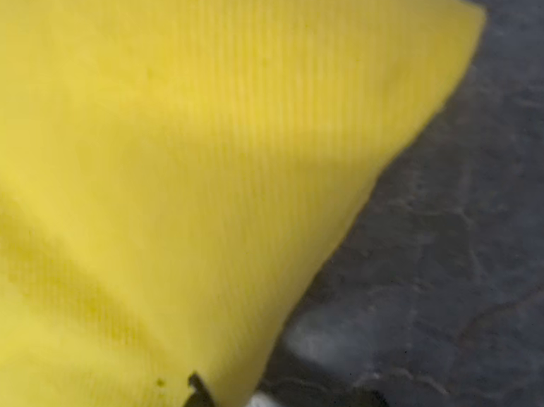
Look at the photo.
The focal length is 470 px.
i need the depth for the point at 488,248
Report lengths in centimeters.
9.0 cm
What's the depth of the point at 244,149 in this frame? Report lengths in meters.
0.083 m
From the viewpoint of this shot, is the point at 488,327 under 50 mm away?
No
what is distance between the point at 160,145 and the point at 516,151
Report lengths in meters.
0.065 m
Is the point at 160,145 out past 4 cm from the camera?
Yes
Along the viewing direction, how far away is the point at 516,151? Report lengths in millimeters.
86 mm
